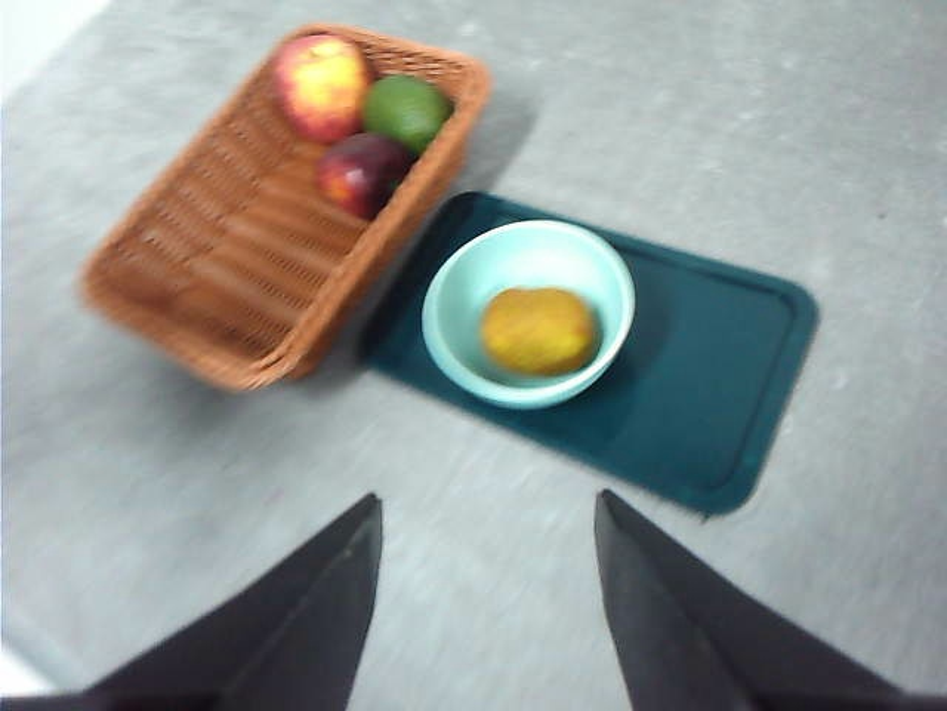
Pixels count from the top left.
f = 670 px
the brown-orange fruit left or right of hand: Right.
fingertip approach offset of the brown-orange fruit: 271 millimetres.
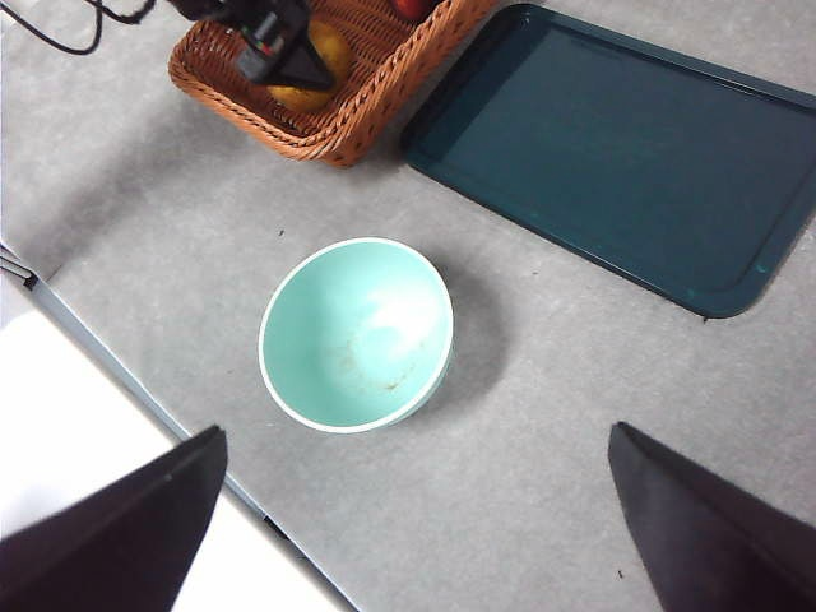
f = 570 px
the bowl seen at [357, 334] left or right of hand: Left.
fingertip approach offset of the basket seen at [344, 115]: 304 millimetres.
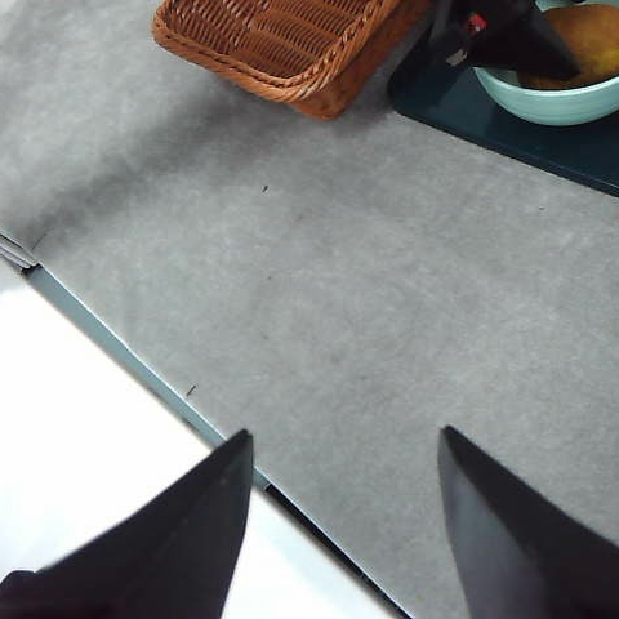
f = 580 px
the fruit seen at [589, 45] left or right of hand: Right.
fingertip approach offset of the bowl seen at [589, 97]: 224 millimetres.
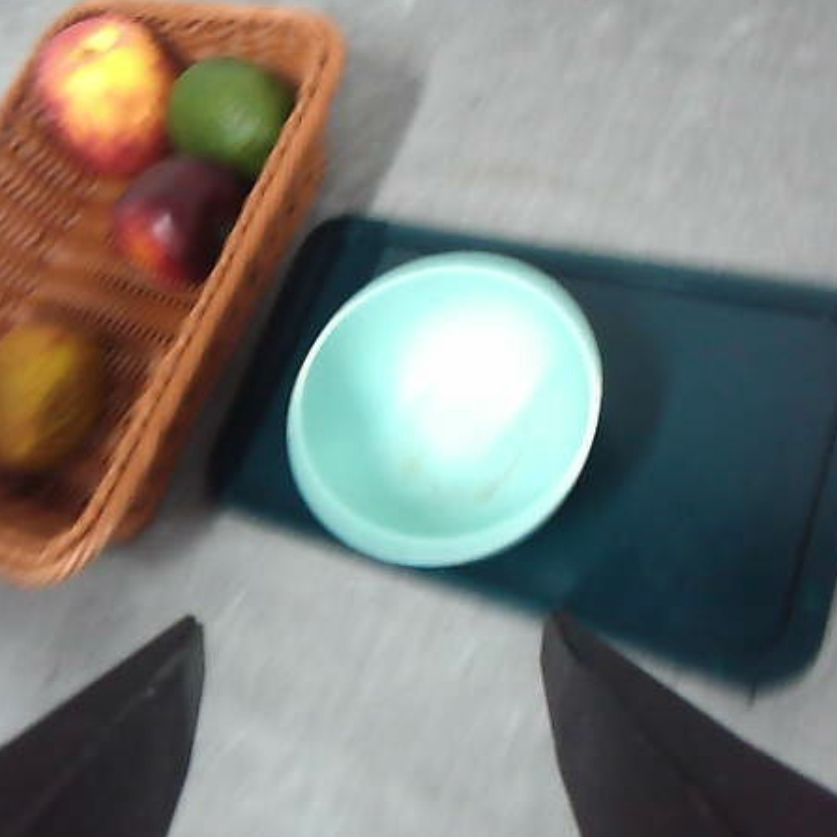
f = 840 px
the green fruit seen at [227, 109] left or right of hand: Left.
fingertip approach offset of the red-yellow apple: 362 millimetres.
